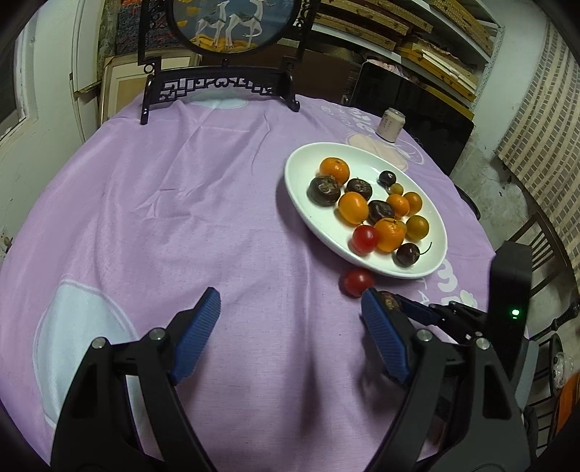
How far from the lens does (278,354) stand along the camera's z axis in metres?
0.160

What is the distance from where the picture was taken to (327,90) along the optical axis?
1071 mm

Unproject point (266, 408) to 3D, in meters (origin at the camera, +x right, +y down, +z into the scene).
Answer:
(-0.018, 0.134, 0.128)

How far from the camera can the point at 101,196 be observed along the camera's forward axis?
207 mm

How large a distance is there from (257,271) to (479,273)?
0.384m

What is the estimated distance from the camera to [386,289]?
0.747 ft

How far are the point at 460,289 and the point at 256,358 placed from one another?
11.84 inches

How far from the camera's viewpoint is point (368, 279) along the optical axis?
0.675 ft

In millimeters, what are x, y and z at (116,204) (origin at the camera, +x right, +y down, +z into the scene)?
(-208, -31, 207)

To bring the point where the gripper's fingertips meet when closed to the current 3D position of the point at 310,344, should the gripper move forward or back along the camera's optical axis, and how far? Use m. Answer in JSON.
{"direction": "forward", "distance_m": 0.041}

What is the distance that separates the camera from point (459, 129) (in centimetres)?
111.2

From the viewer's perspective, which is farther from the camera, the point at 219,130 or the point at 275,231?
the point at 219,130

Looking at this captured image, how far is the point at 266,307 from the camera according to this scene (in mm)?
184

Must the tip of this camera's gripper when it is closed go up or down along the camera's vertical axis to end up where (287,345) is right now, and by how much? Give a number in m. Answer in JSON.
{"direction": "down", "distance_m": 0.060}

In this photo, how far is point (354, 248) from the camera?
247 mm

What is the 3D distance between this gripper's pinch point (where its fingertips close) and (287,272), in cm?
8.3

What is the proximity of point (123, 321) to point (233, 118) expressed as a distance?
1.386 feet

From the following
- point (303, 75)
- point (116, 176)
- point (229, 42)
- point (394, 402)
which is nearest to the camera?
point (394, 402)

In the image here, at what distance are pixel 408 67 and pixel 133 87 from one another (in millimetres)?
1645

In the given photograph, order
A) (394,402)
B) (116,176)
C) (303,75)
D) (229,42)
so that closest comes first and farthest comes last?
(394,402)
(116,176)
(229,42)
(303,75)

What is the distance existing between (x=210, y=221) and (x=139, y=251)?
8.3 centimetres

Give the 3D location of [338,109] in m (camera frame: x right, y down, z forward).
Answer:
(0.153, -0.382, 0.622)

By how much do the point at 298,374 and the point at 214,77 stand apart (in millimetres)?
576

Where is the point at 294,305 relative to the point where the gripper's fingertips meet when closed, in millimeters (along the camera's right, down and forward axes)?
(5, 32, 62)

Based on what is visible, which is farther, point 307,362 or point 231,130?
point 231,130

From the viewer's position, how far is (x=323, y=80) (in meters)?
1.026
